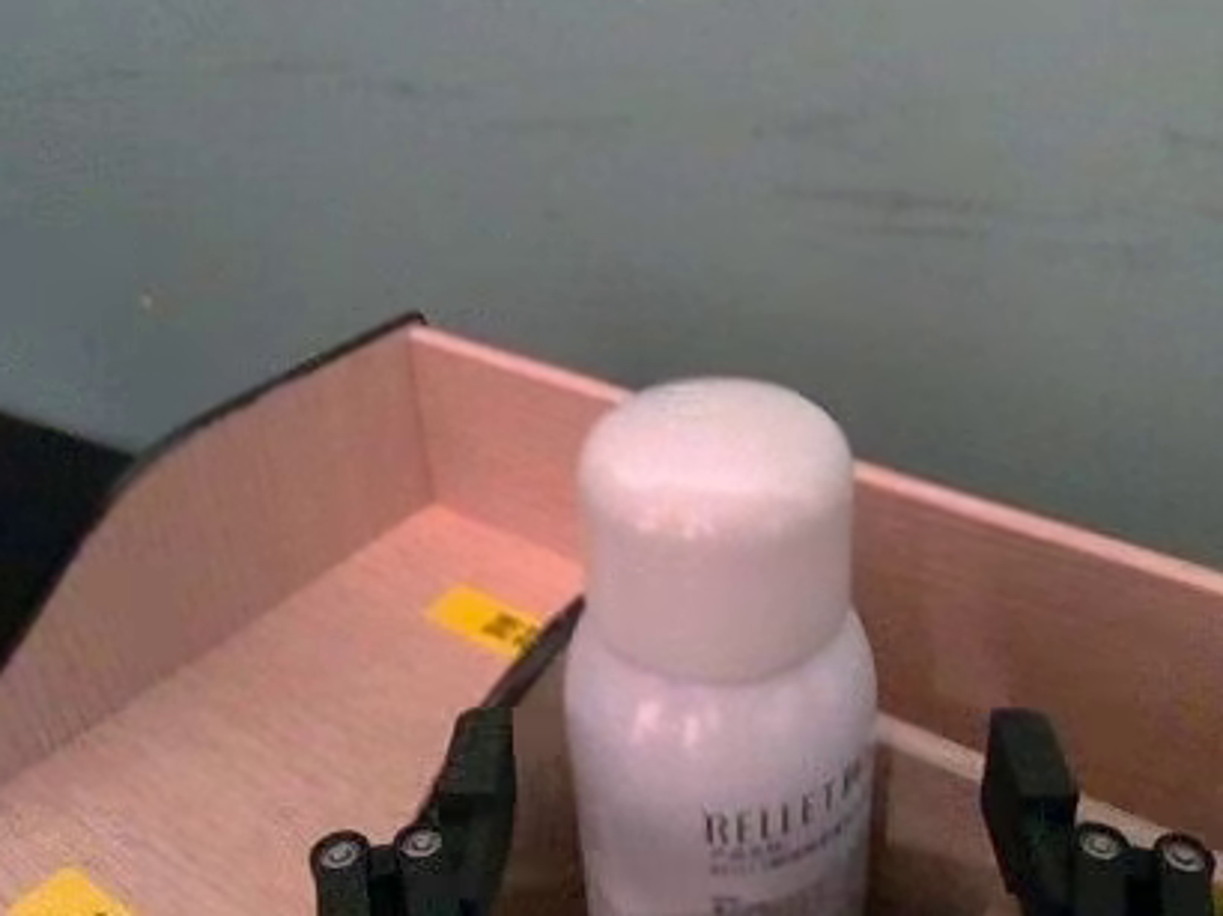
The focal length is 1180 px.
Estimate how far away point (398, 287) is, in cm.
40.6
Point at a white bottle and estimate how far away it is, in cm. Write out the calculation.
Pixel: (720, 672)
Endpoints: (568, 694), (872, 673)
Apparent size = √((872 - 568)² + (694 - 673)²) = 305 px
Actual size ≈ 4.1 cm
Distance from the camera = focal length × actual size / apparent size = 1180 × 4.1 / 305 = 15.9 cm
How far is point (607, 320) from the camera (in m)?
0.370
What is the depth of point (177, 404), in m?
0.497
